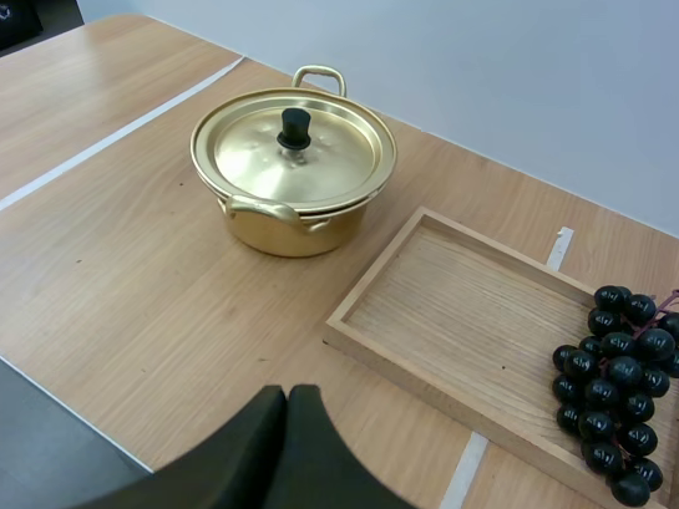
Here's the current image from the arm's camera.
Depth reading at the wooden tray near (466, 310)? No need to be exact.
Relative to the camera, the wooden tray near (466, 310) sits at a depth of 39 cm.
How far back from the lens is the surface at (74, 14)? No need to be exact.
The z-distance from the camera to the surface at (74, 14) is 266 cm.
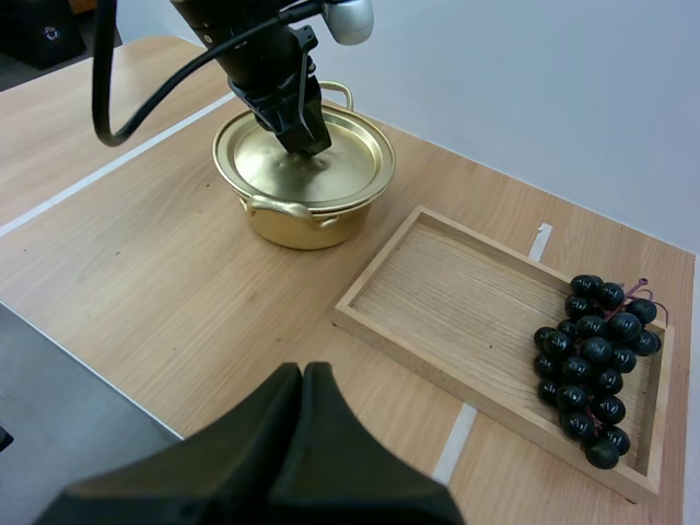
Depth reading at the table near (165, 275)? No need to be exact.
Relative to the camera, the table near (165, 275) sits at a depth of 39 cm.
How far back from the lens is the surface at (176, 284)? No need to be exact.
The z-distance from the camera to the surface at (176, 284) is 38 cm.
